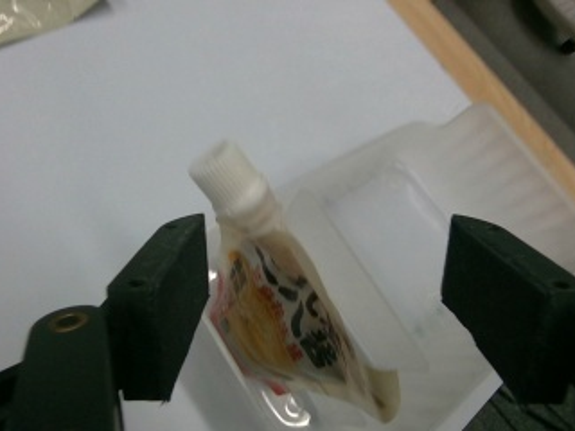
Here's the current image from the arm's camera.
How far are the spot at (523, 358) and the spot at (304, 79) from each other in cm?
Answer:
31.8 cm
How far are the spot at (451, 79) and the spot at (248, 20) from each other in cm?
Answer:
21.4 cm
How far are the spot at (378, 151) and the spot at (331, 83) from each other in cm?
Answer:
9.6 cm
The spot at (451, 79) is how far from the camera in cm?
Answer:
40.1 cm
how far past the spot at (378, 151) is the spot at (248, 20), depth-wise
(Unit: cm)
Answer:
6.0 cm
